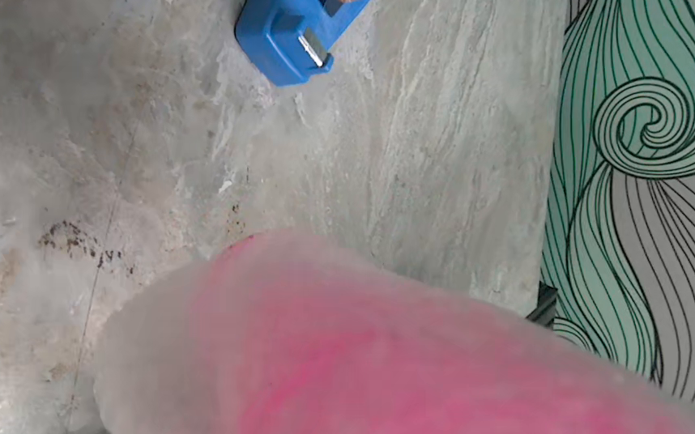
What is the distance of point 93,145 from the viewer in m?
0.260

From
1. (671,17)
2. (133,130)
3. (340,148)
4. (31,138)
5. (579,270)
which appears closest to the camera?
(31,138)

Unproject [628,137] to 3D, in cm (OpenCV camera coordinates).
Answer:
(33.3, -8.9, 74.0)

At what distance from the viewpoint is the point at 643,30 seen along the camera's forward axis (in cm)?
70.4

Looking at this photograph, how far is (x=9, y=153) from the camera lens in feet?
0.752

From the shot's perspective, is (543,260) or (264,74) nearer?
(264,74)

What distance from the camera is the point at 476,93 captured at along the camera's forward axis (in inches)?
22.08

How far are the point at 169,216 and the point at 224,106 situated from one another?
0.070 metres

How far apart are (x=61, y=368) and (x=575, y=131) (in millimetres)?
690

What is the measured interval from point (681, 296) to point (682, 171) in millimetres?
147

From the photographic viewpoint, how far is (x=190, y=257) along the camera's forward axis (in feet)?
1.052

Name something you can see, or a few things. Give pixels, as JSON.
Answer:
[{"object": "wrap", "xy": [326, 350]}]

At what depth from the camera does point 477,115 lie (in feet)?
1.879

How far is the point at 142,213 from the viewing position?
0.949 feet

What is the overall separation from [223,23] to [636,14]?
1.864 ft

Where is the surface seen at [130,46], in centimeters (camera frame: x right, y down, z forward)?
(-11.3, -8.2, 26.7)

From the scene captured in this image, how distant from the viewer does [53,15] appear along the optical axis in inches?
9.23

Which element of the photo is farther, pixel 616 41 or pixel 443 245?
pixel 616 41
